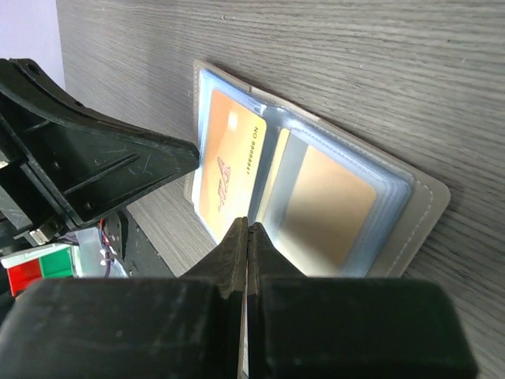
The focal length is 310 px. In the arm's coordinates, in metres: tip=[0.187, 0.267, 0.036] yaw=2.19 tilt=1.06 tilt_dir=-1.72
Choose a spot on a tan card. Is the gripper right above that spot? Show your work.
Tan card: pixel (327, 205)
Going straight down, the gripper lands at: (281, 217)
Gap right in the image ≈ 0.037 m
Gap up in the image ≈ 0.017 m
Image right, in the arm's axes = (cos(yaw), sin(yaw)) = (cos(2.19), sin(2.19)) = (-0.580, 0.814)
Image up, in the arm's axes = (-sin(yaw), cos(yaw)) = (-0.814, -0.580)
Move = gap right × image right + gap up × image up = 0.037 × (-0.580, 0.814) + 0.017 × (-0.814, -0.580) = (-0.035, 0.020) m
New position = tip + move = (0.187, 0.267) + (-0.035, 0.020) = (0.152, 0.287) m
Length of the move = √((-0.035)² + 0.020²) = 0.040 m
Lined up (within 0.02 m)? 0.040 ≥ 0.02, so no
